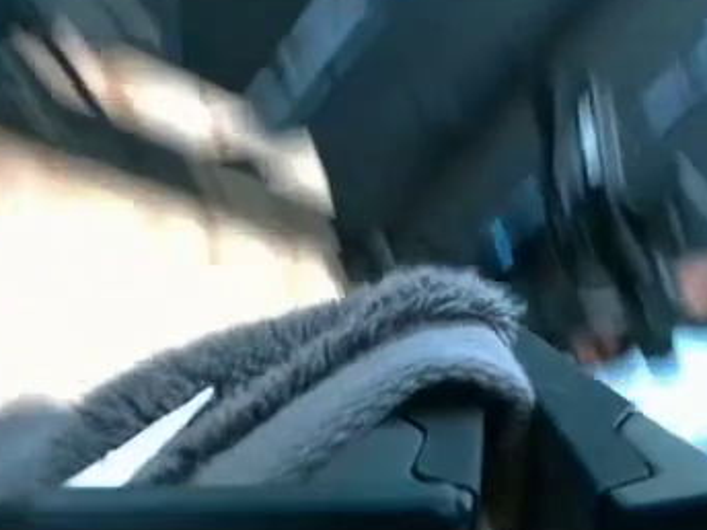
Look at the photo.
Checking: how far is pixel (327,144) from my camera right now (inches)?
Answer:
Estimated at 30.7 in.
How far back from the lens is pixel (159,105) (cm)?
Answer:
About 65.5 cm.
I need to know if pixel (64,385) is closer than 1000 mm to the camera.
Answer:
Yes.
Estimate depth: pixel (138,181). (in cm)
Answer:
I'd estimate 57.9 cm.
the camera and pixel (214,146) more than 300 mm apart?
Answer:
Yes.
